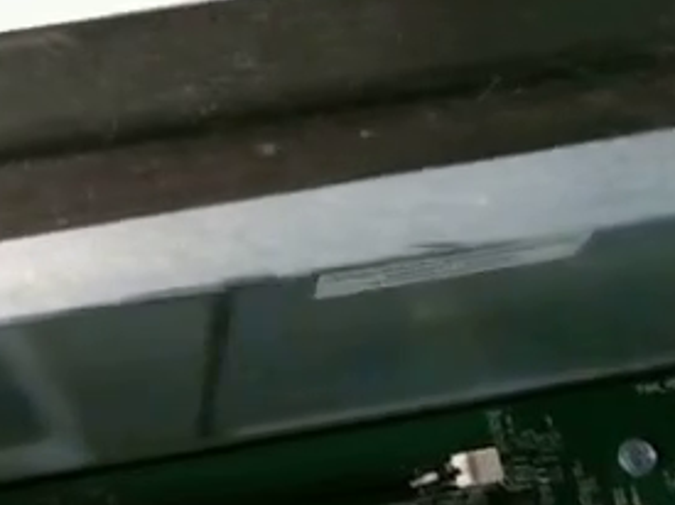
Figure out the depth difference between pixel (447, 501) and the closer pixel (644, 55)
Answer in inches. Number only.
5.2
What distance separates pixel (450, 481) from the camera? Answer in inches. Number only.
7.6
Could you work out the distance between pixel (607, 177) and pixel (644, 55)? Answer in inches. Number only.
0.3
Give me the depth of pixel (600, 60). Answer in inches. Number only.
2.6
